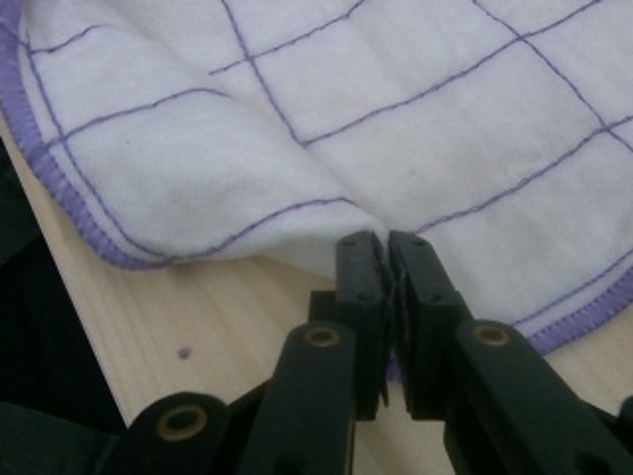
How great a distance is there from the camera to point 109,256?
0.110 meters

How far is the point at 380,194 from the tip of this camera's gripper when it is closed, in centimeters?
3.0

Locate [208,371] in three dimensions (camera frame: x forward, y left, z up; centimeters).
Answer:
(12.2, 3.0, -3.7)

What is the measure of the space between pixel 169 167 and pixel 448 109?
9.8 cm

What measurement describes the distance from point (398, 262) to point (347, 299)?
0.061 feet

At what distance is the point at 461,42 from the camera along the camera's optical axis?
15.9 centimetres

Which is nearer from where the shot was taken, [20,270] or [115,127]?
[115,127]

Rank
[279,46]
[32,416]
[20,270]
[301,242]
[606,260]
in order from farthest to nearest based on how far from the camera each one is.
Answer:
[20,270]
[32,416]
[279,46]
[606,260]
[301,242]

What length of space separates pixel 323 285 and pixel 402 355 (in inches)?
1.48

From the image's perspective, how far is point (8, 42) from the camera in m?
0.141

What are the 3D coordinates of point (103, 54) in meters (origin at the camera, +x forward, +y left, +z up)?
(0.137, 0.066, 0.057)

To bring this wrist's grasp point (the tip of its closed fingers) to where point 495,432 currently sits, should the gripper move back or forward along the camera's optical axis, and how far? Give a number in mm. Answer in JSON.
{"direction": "back", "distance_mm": 59}

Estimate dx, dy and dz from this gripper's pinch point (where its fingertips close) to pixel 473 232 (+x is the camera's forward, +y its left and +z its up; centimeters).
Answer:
(2.3, -3.5, 0.8)

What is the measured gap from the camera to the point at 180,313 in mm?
131

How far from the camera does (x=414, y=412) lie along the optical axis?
0.075 meters

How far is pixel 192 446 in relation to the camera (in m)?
0.052

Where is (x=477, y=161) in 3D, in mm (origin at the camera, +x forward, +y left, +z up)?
(142, -55, 26)

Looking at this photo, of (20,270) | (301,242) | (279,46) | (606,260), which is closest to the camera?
(301,242)

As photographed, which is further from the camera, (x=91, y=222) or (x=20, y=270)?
(x=20, y=270)

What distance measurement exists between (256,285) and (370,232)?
3.4 cm

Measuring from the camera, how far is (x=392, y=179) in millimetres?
137

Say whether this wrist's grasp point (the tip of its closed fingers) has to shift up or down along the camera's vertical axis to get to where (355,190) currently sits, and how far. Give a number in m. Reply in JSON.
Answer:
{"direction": "up", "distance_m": 0.021}

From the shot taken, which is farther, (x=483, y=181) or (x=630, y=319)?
(x=483, y=181)

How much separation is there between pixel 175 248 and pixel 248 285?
0.021 metres

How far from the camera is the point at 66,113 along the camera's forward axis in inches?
4.91

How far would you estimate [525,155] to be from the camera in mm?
140
